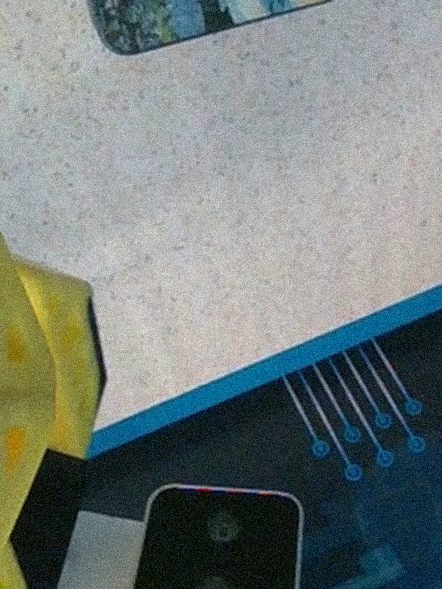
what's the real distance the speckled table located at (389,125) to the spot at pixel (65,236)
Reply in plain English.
The distance from the speckled table located at (389,125) to the spot at pixel (65,236) is 25.6 cm.

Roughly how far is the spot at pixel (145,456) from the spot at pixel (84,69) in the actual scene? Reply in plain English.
The distance separating the spot at pixel (145,456) and the spot at pixel (84,69) is roughly 44.1 cm.

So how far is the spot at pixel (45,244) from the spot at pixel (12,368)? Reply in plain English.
A straight line from the spot at pixel (45,244) to the spot at pixel (12,368) would be 45.7 cm long.

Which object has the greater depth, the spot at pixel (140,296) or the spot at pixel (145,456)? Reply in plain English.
Of the spot at pixel (140,296) and the spot at pixel (145,456), the one sitting further away is the spot at pixel (145,456).

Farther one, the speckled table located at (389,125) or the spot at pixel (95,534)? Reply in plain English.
Depth comparison of the speckled table located at (389,125) and the spot at pixel (95,534): the farther is the speckled table located at (389,125).

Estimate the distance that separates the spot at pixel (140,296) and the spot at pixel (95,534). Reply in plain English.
A straight line from the spot at pixel (140,296) to the spot at pixel (95,534) would be 41.7 cm long.

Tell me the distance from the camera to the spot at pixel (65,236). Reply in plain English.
Relative to the camera, the spot at pixel (65,236) sits at a depth of 52.7 cm.

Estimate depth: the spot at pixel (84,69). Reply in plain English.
Seen from the camera, the spot at pixel (84,69) lies at a depth of 44.0 cm.

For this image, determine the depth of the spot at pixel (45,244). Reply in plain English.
The scene depth at the spot at pixel (45,244) is 52.4 cm.

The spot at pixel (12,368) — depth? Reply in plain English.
The spot at pixel (12,368) sits 7.9 cm from the camera.

